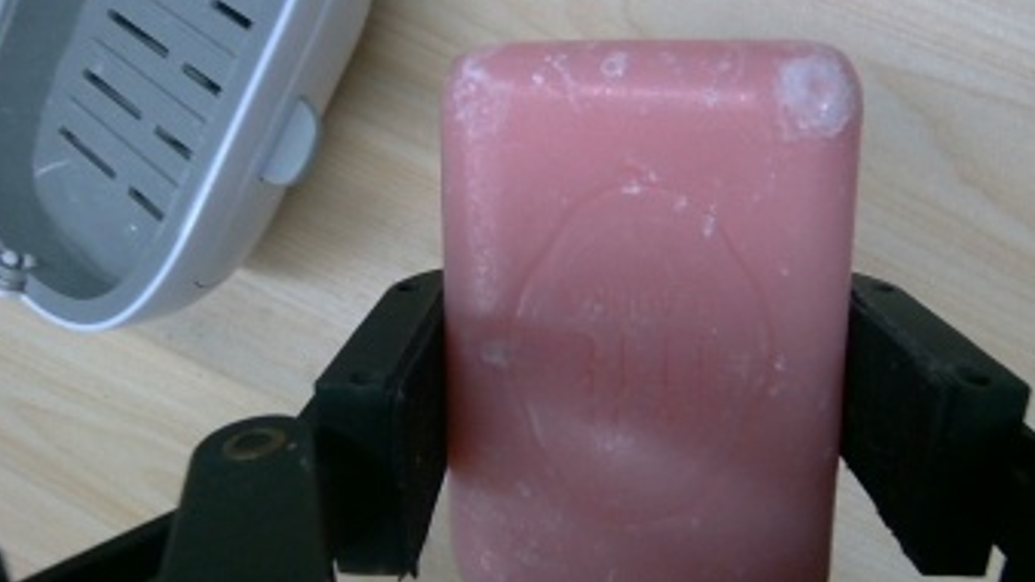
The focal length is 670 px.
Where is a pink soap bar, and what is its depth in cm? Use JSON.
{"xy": [647, 323], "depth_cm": 7.8}
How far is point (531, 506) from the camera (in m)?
0.083
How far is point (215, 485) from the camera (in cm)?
6.1
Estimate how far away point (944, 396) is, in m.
0.069
